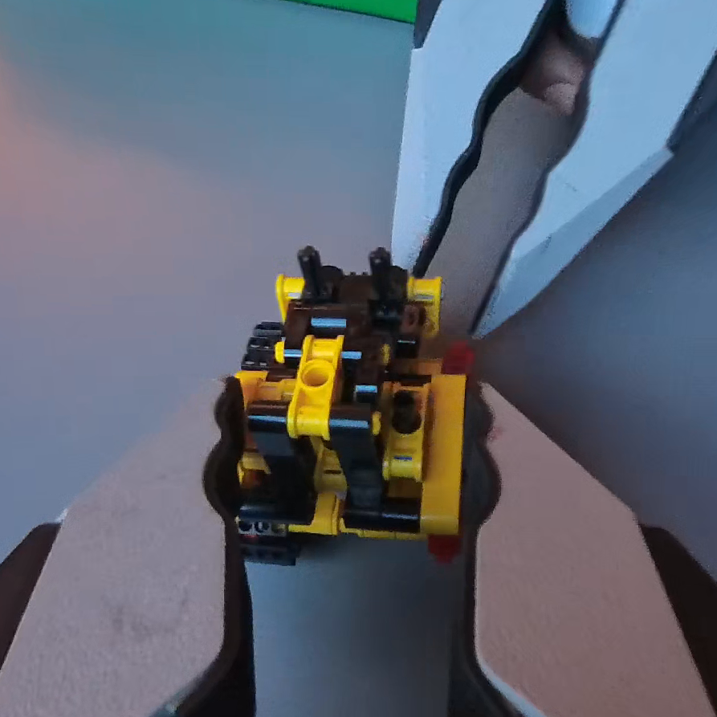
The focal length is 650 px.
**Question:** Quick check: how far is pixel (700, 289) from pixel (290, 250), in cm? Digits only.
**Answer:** 14.4

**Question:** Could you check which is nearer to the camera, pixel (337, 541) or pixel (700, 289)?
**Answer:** pixel (337, 541)

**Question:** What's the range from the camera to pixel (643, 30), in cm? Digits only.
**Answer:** 16.8

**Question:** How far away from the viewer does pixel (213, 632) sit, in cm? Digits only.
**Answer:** 7.2

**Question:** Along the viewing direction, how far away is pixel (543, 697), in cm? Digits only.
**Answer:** 6.4

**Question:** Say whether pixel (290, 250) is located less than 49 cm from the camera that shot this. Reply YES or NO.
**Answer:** YES

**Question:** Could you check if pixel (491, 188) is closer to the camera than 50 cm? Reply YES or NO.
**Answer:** YES

